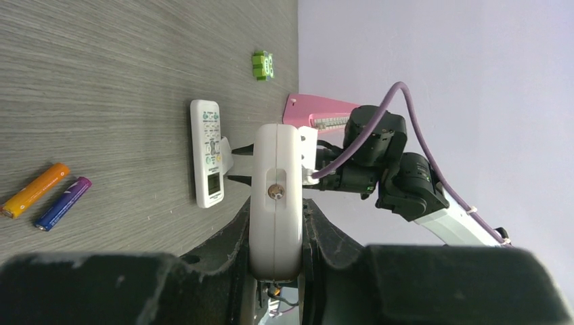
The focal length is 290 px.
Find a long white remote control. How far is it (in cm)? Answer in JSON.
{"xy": [204, 108], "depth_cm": 35.0}
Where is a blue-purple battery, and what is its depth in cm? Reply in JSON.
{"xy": [78, 187], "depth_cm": 21.3}
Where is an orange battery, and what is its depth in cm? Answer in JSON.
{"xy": [32, 192], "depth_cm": 18.4}
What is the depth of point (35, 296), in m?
0.030
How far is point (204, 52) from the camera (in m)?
0.387
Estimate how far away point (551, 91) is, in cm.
73.5
